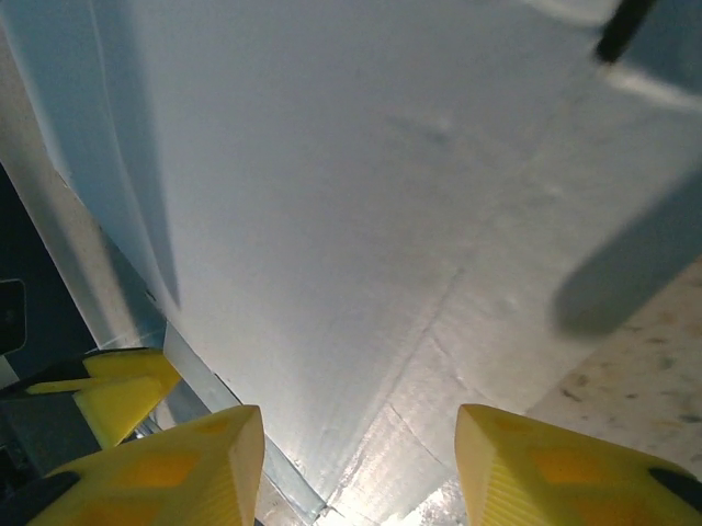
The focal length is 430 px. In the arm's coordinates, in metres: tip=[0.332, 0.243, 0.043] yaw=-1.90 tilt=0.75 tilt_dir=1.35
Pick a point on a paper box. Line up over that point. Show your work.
Paper box: at (362, 197)
Going straight down, the gripper lands at: (440, 353)
Gap right in the image ≈ -0.026 m
Gap up in the image ≈ 0.038 m
Image right, in the arm's axes = (cos(yaw), sin(yaw)) = (cos(-1.90), sin(-1.90)) = (-0.323, -0.946)
Image up, in the arm's axes = (-sin(yaw), cos(yaw)) = (0.946, -0.323)
Move = gap right × image right + gap up × image up = -0.026 × (-0.323, -0.946) + 0.038 × (0.946, -0.323) = (0.044, 0.012) m
Goal = tip + move = (0.332, 0.243) + (0.044, 0.012) = (0.376, 0.255) m
Length of the move = √(0.044² + 0.012²) = 0.046 m
Lined up before the move (within 0.02 m)? 0.046 ≥ 0.02, so no
